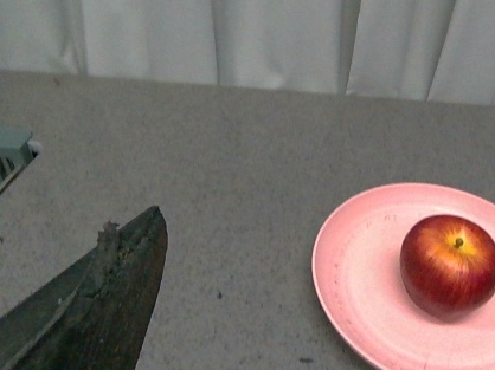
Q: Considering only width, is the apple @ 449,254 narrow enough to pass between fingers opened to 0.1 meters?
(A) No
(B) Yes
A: (B) Yes
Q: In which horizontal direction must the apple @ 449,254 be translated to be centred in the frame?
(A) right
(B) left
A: (B) left
